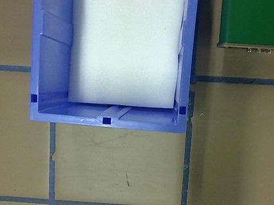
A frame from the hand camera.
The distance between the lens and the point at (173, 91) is 486 mm.
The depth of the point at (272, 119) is 492 mm.
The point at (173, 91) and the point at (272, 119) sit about 181 mm from each other.
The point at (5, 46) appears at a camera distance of 539 mm.
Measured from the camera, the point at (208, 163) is 511 mm away.
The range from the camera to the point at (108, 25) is 490 mm.
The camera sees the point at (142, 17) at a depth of 483 mm.
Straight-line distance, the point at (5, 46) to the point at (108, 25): 192 mm.
